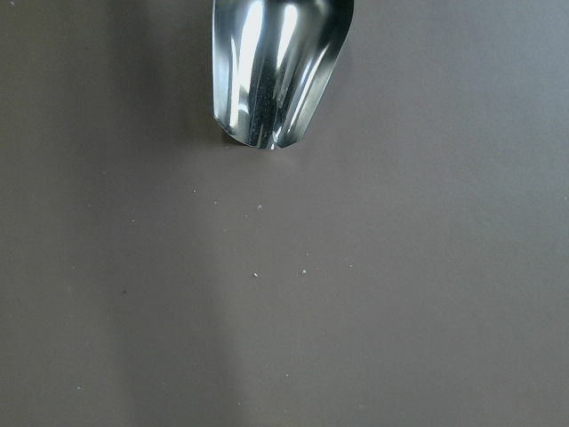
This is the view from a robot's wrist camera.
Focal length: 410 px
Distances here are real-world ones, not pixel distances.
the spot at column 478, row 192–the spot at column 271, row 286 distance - 18.4 centimeters.
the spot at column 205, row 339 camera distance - 33.5 centimeters.
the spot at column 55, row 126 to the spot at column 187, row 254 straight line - 14.3 centimeters.
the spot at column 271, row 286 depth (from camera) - 33.3 centimeters.
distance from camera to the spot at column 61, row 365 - 33.3 centimeters.
